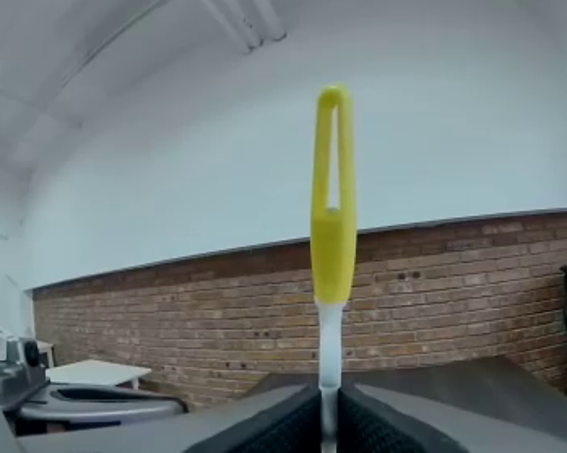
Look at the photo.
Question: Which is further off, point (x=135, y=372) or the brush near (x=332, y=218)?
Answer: point (x=135, y=372)

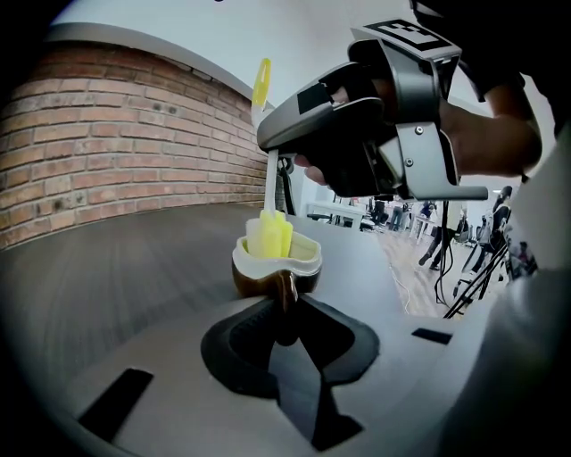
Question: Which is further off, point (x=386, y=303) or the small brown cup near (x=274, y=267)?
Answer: point (x=386, y=303)

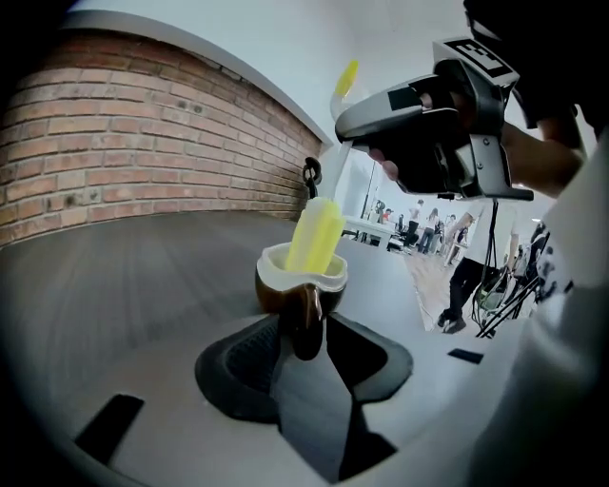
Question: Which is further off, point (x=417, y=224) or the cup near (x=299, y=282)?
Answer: point (x=417, y=224)

